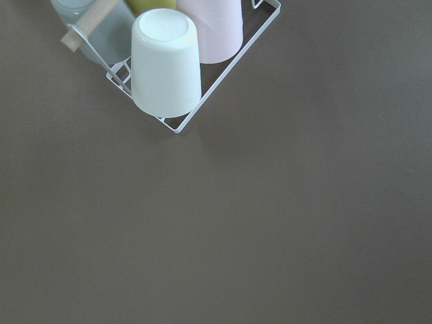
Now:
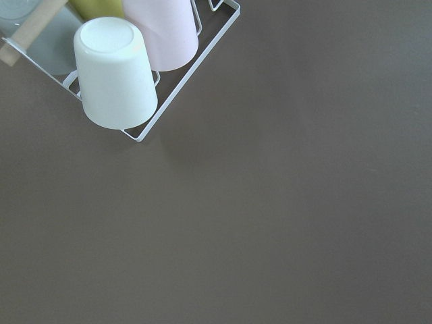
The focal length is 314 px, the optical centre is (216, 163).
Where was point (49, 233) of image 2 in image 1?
[88, 217]
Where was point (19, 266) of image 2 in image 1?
[57, 248]
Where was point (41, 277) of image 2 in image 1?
[78, 259]
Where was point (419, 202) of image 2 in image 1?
out of view
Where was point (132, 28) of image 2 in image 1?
[187, 19]
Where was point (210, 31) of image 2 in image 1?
[250, 28]
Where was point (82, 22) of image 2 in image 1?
[133, 15]
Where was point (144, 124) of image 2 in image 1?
[185, 116]
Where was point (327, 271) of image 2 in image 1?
[359, 267]
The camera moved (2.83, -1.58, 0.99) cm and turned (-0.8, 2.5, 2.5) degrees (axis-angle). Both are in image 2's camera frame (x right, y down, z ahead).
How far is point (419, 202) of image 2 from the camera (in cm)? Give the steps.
In image 1: out of view, so can't triangulate
Depth by eye ≈ 38.5 cm
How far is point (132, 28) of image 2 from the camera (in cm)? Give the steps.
In image 1: (187, 19)
Lens distortion: small
With the camera's turn undone = (187, 19) rotated by (0.8, -2.5, -2.5) degrees = (166, 15)
Shift in x = 166 - 132 = 34 px
Pixels from centre = 166 - 216 = -50 px
Depth = (focal length * move right - pixels from centre * move ahead) / shift = (314 * 2.83 - (-50) * 0.99) / 34 = (888.62 - (-49.5)) / 34 = 938.12 / 34 = 27.6 cm
